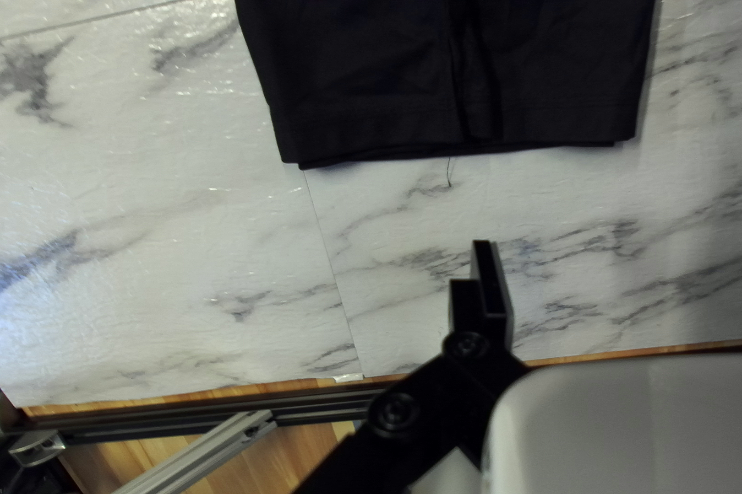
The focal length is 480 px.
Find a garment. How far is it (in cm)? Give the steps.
Location: (401, 77)
Edge pixels: (261, 84), (641, 84)
Apparent size = 641 - 261 = 380 px
Actual size: about 20.5 cm
Depth = focal length * actual size / apparent size = 480 * 20.5 / 380 = 25.9 cm
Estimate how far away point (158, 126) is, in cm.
29.6
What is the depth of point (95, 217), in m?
0.33
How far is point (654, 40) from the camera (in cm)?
26.3
